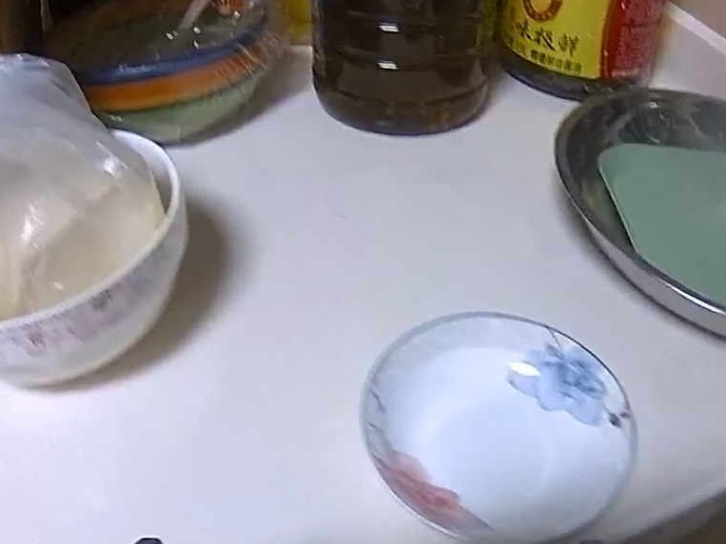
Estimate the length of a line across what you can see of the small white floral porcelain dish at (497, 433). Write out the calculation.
Actual size ≈ 10.6 cm
Edge pixels: (373, 363), (620, 496)
Apparent size = √((620 - 373)² + (496 - 363)²) = 281 px
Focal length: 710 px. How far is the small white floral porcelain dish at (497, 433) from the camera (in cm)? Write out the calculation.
Depth = focal length · actual size / apparent size = 710 · 10.6 / 281 = 26.8 cm
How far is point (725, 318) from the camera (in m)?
0.287
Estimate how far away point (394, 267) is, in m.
0.340
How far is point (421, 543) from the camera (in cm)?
25.1
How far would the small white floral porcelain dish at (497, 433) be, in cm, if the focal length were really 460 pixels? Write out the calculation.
Depth = focal length · actual size / apparent size = 460 · 10.6 / 281 = 17.4 cm
